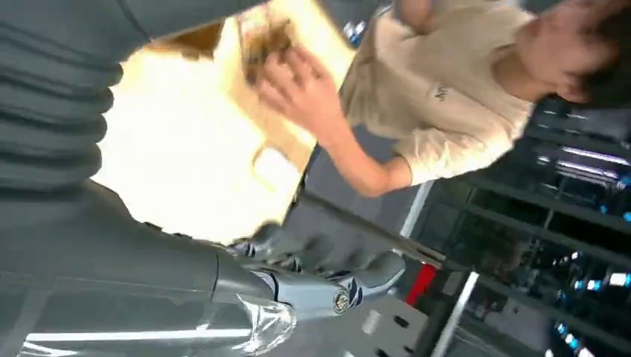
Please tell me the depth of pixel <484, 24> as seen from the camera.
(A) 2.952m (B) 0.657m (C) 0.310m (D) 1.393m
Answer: (B) 0.657m
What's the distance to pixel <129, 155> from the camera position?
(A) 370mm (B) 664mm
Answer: (A) 370mm
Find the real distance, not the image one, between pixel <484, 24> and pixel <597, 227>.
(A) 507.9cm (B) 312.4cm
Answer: (B) 312.4cm
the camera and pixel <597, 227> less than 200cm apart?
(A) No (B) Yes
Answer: (A) No
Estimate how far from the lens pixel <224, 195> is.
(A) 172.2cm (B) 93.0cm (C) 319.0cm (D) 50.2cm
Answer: (D) 50.2cm
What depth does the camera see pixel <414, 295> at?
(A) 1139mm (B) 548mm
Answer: (A) 1139mm
